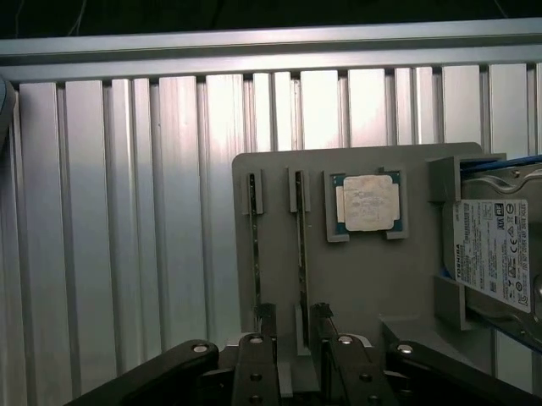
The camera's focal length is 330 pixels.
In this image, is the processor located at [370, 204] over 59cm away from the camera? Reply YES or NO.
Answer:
NO
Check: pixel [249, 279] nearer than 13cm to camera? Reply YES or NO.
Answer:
NO
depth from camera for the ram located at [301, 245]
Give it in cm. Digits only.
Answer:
26.1
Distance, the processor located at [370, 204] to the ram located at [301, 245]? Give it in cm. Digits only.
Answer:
6.3
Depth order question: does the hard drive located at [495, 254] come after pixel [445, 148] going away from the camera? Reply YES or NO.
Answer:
NO
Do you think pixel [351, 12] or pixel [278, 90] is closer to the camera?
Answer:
pixel [278, 90]
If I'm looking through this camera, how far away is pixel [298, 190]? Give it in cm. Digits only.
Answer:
25.4
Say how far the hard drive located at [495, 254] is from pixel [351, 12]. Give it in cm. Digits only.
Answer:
110.2
